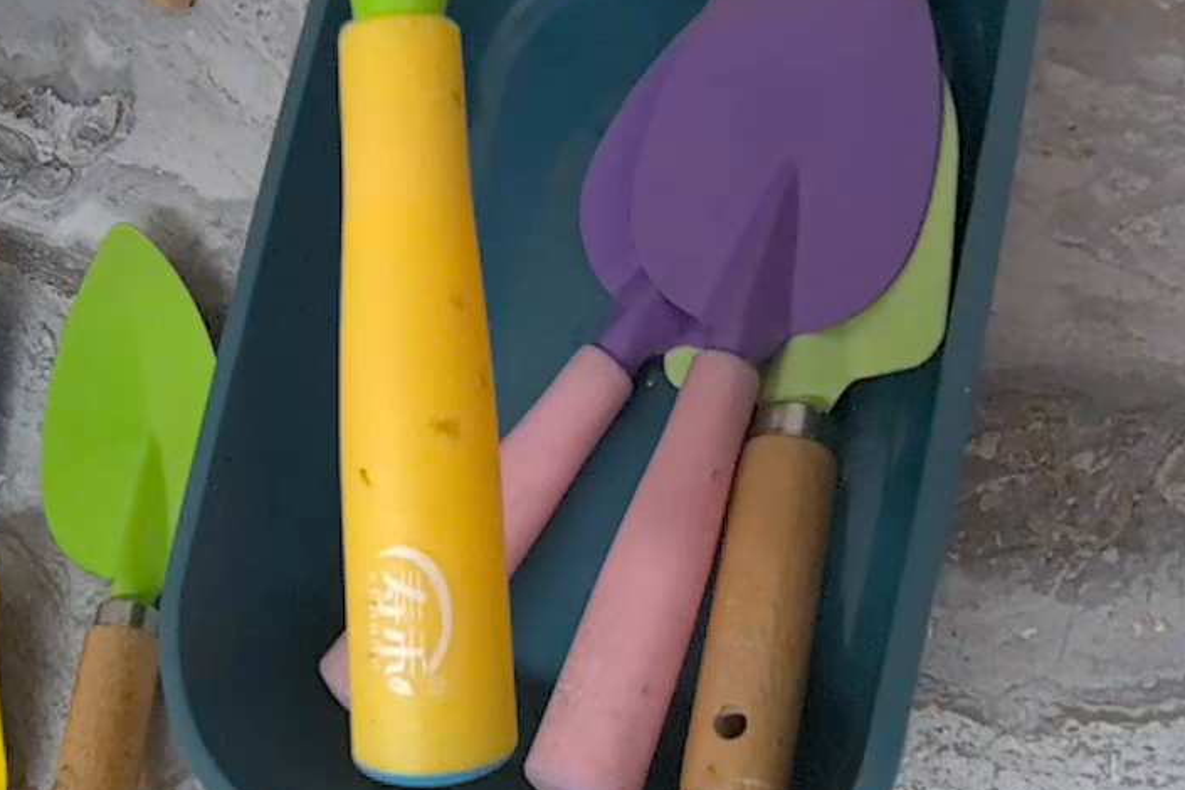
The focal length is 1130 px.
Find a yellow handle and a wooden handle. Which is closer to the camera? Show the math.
Yellow handle: pixel (426, 562), depth ≈ 15.7 cm
Wooden handle: pixel (123, 653), depth ≈ 32.1 cm
Depths: 15.7 < 32.1
Answer: yellow handle
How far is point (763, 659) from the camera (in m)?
0.240
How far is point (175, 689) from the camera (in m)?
0.253
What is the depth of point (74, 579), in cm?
35.8
